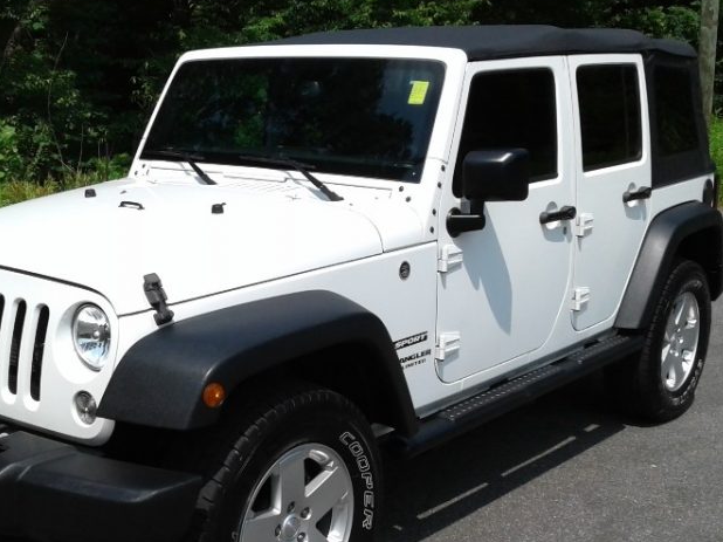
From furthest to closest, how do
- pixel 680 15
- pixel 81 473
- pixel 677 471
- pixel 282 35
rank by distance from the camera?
pixel 680 15
pixel 282 35
pixel 677 471
pixel 81 473

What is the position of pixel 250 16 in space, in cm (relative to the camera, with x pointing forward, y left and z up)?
(1589, 156, 358)

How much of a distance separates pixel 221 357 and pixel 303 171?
4.54ft

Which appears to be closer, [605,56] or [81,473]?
[81,473]

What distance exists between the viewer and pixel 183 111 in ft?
16.2

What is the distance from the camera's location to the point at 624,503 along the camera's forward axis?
4838 mm

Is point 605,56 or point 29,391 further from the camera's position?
point 605,56

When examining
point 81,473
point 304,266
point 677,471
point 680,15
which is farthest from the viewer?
point 680,15

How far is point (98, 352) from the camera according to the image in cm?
323

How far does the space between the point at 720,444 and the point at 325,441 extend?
9.34 feet

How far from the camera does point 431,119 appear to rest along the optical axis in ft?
13.9

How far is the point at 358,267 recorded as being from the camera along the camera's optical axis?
12.5 feet

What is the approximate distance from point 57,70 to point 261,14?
320cm

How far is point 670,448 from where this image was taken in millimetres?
5549

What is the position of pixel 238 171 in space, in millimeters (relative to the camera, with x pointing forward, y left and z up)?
(4542, 498, 401)

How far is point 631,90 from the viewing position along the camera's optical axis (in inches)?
216

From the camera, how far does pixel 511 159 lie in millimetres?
4059

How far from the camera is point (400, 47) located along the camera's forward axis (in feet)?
14.6

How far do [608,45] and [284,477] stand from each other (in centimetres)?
288

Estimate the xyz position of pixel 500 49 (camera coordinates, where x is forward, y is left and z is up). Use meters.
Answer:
(4.51, -0.55, 0.87)

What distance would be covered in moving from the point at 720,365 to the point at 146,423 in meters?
4.86

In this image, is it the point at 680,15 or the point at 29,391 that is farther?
the point at 680,15

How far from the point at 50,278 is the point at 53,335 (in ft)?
0.62
